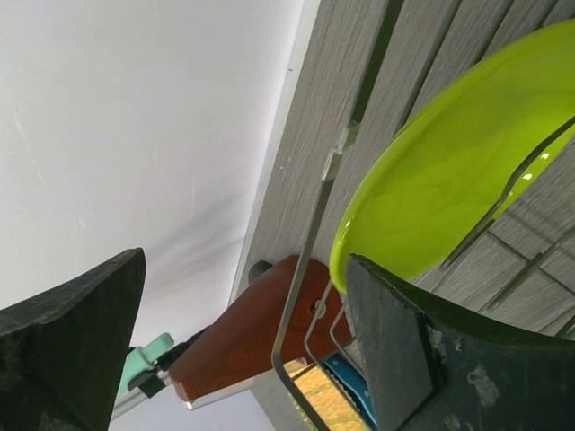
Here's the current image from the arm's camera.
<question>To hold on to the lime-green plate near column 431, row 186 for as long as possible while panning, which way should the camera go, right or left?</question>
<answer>right</answer>
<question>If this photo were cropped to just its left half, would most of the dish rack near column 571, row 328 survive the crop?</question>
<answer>no</answer>
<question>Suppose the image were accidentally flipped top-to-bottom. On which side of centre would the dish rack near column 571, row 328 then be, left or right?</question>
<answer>right</answer>
